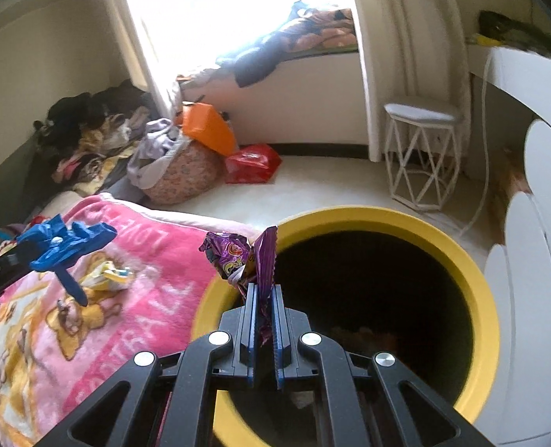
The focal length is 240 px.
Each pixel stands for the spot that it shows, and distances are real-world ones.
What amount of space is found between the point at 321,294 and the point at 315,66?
1.262 meters

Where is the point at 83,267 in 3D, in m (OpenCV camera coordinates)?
(-0.381, 0.084, 0.357)

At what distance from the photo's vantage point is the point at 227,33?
132.4cm

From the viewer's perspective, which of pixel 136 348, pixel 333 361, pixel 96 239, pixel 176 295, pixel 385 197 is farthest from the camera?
pixel 385 197

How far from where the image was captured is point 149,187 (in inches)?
54.87

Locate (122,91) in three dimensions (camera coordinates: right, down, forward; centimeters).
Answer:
(-120.5, -108.1, 141.7)

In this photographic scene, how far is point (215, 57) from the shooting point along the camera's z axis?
1454mm

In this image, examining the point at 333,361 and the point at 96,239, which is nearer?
the point at 333,361

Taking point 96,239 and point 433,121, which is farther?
point 433,121

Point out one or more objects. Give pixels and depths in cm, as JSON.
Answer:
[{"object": "blanket", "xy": [157, 304], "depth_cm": 26.9}]

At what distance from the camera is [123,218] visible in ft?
1.459

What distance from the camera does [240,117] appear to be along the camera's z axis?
1560 millimetres

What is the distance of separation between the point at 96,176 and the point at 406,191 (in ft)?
6.361

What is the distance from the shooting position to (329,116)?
129.7 centimetres

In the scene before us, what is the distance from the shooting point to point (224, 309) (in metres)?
0.208

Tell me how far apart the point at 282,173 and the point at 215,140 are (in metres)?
0.479

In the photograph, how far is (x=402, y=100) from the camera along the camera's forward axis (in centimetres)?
83.9

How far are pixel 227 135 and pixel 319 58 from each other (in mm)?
772
